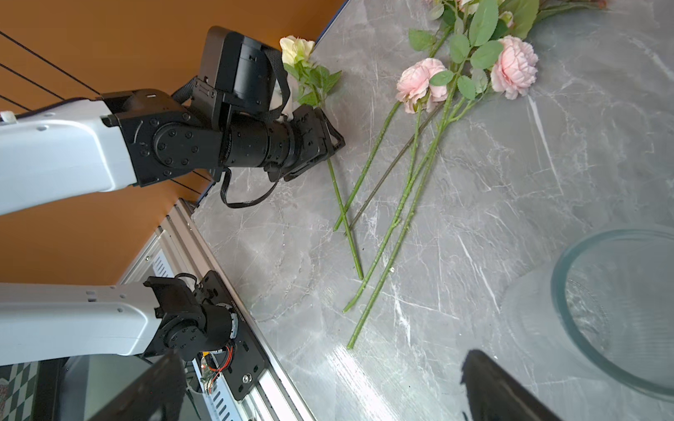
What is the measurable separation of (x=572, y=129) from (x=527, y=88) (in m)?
0.07

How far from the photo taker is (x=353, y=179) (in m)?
0.44

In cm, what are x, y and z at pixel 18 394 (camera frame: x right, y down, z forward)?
(-68.9, 37.3, 58.2)

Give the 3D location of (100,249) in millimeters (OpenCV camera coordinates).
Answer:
(-497, 76, 568)

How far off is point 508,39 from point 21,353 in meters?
0.58

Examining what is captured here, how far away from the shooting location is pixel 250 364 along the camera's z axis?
1.354 feet

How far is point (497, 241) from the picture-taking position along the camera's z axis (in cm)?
33.5

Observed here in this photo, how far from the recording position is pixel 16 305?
22.6 cm

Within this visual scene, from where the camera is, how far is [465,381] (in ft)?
0.32

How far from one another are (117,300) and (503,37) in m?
0.54

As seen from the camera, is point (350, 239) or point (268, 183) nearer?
point (350, 239)

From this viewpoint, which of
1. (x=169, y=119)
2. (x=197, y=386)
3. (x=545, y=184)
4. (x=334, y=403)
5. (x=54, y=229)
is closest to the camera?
(x=169, y=119)

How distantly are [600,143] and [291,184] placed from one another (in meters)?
0.41

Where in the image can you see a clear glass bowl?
(643, 234)

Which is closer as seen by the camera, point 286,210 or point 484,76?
point 484,76

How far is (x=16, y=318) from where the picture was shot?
0.22 metres

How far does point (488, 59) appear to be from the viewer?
1.154 feet

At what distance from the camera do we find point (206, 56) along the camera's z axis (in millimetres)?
256
